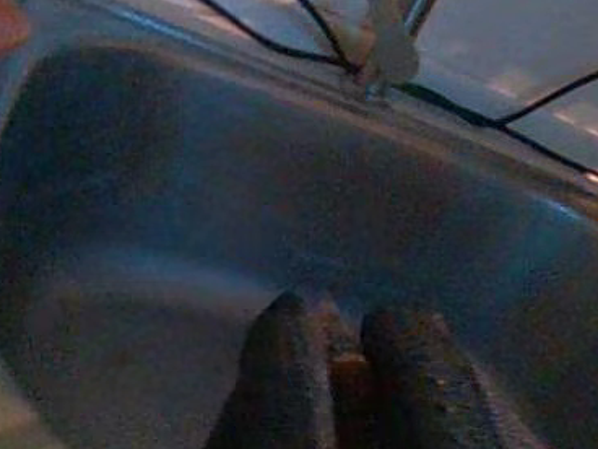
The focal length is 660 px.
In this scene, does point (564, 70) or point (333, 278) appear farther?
point (564, 70)

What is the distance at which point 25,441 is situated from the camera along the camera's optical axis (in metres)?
0.131

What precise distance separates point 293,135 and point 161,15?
0.378 feet

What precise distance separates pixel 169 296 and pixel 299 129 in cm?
14.5

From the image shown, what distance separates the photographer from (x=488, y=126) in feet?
1.885

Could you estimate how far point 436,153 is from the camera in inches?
19.01

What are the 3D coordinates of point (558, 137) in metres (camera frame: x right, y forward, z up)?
(0.236, 0.610, 0.078)

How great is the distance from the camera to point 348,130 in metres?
0.458

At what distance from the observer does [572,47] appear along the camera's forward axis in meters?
0.569

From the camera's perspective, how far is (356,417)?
8.4cm

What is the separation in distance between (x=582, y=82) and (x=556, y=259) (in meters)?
0.156

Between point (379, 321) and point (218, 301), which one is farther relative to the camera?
point (218, 301)

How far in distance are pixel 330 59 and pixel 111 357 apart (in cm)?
27.2

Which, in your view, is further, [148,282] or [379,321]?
[148,282]

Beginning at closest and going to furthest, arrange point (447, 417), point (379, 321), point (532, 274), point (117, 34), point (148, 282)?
1. point (447, 417)
2. point (379, 321)
3. point (117, 34)
4. point (148, 282)
5. point (532, 274)

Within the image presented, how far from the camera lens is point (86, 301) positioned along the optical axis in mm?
414

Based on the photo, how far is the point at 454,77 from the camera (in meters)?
0.561

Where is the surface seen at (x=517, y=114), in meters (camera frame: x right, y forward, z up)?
(0.190, 0.584, 0.094)

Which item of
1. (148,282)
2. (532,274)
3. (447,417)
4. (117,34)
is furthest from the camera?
(532,274)

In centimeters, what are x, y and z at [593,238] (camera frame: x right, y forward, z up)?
(22.9, 51.4, -1.2)

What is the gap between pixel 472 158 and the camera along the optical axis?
0.496 m

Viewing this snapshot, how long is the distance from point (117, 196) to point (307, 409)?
37.1 cm

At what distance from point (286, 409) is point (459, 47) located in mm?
527
